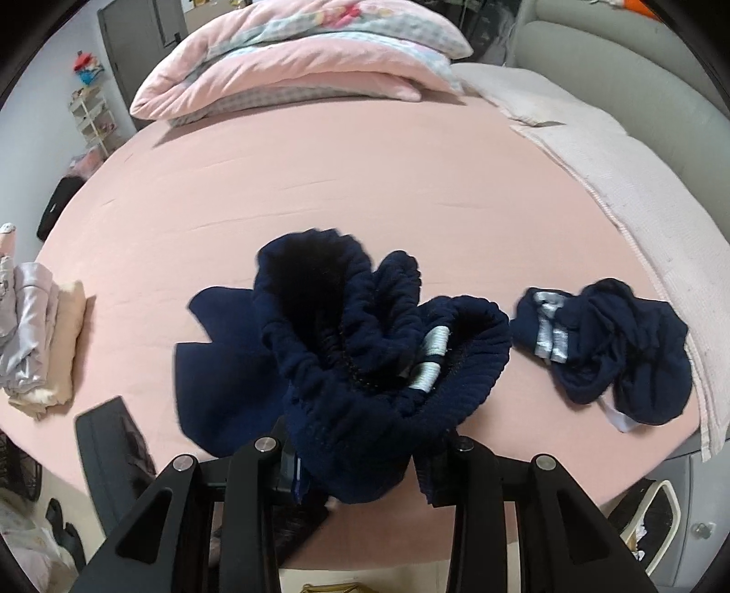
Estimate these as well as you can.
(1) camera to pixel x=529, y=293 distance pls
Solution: Around 21.1 centimetres
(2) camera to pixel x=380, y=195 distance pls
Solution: Around 32.1 centimetres
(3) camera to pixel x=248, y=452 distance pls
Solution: Around 7.4 centimetres
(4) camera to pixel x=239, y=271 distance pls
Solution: Around 27.2 centimetres
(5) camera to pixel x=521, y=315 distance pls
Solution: Around 20.1 centimetres
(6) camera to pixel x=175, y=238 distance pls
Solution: Around 31.8 centimetres
